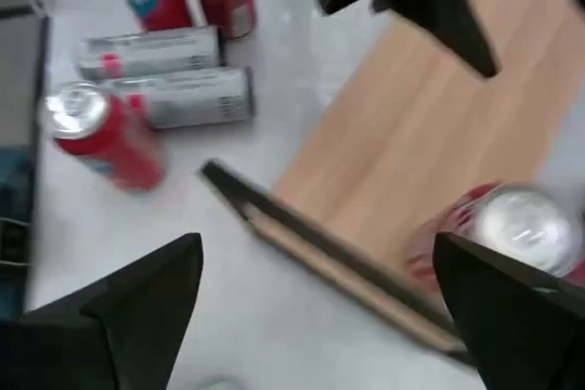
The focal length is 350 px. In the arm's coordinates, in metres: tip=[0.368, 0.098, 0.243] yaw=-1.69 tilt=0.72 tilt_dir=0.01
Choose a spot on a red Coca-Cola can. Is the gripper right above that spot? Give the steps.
Red Coca-Cola can: pixel (228, 17)
Going straight down, the gripper lands at: (327, 303)
Offset right in the image ≈ -0.101 m
Offset up in the image ≈ 0.307 m
Image right, in the arm's axes = (cos(yaw), sin(yaw)) = (cos(-1.69), sin(-1.69)) = (-0.119, -0.993)
Image up, in the arm's axes = (-sin(yaw), cos(yaw)) = (0.993, -0.119)
Move = offset right · image right + offset up · image up = -0.101 · (-0.119, -0.993) + 0.307 · (0.993, -0.119) = (0.317, 0.064) m
Goal = tip + move = (0.368, 0.098) + (0.317, 0.064) = (0.685, 0.162) m
Length of the move = √(0.317² + 0.064²) = 0.323 m
Lined up (within 0.02 m)? 0.323 ≥ 0.02, so no
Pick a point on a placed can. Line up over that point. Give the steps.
Placed can: pixel (192, 98)
Going straight down, the gripper lands at: (327, 303)
Offset right in the image ≈ -0.128 m
Offset up in the image ≈ 0.194 m
Image right, in the arm's axes = (cos(yaw), sin(yaw)) = (cos(-1.69), sin(-1.69)) = (-0.119, -0.993)
Image up, in the arm's axes = (-sin(yaw), cos(yaw)) = (0.993, -0.119)
Move = offset right · image right + offset up · image up = -0.128 · (-0.119, -0.993) + 0.194 · (0.993, -0.119) = (0.208, 0.104) m
Goal = tip + move = (0.368, 0.098) + (0.208, 0.104) = (0.576, 0.202) m
Length of the move = √(0.208² + 0.104²) = 0.233 m
Lined up already (within 0.02 m)? 0.233 ≥ 0.02, so no
